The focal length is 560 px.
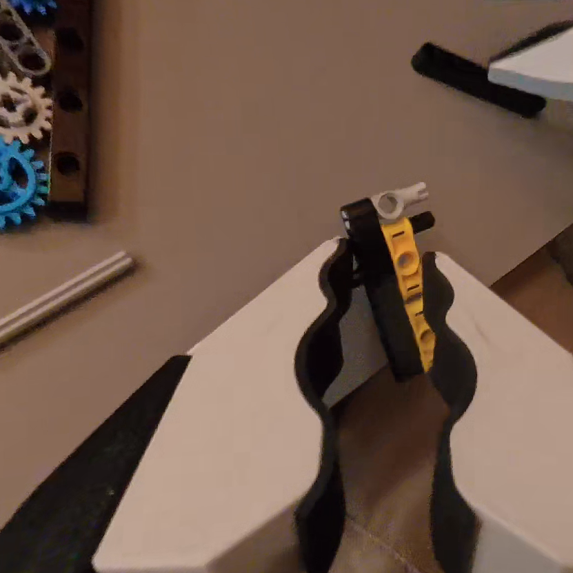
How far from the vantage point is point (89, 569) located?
0.068 meters

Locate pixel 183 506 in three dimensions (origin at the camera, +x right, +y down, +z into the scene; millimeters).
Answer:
(-12, 28, 73)

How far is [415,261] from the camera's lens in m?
0.147

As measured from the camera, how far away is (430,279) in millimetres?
123

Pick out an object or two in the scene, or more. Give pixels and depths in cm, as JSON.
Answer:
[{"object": "small black-and-yellow beam assembly", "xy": [400, 289], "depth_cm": 14.8}, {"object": "table", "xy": [237, 89], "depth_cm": 17.1}]

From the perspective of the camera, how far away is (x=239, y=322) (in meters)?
0.109

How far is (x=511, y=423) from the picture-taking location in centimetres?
7.7

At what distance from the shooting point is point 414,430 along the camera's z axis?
19.1 cm

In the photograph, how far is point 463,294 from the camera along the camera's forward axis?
10.9cm

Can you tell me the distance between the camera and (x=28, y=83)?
147mm
